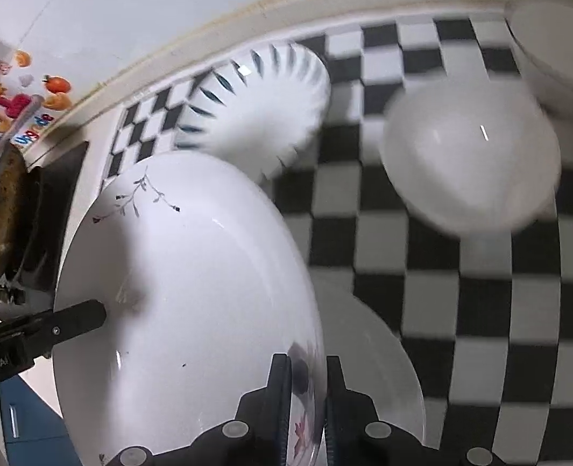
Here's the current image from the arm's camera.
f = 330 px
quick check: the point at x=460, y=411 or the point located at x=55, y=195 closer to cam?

point at x=460, y=411

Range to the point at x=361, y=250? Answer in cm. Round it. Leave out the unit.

24

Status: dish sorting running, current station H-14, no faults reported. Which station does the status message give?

H-14

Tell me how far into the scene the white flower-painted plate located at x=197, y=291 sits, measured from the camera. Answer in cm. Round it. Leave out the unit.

16

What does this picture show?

It shows a black gripper at a white dish, with more white dishware on a black and white checkered surface.

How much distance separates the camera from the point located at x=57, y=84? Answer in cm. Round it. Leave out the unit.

47

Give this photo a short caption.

White dishes on a checkered surface

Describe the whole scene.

Several pieces of white dishware sit on a black and white checkered surface. Black gripper parts are at the edges of the view, next to a large white dish in front. Colorful decorations and a dark object are at the left.

